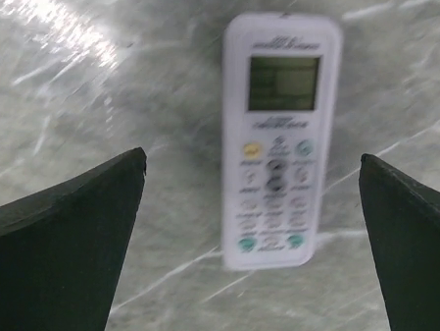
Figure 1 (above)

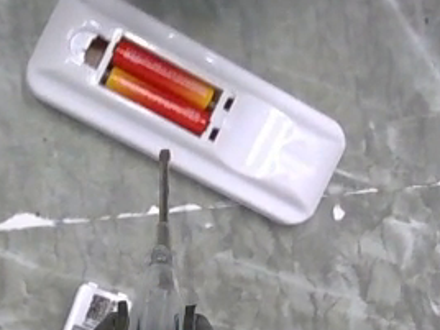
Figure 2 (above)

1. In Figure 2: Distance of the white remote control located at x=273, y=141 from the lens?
10.8 inches.
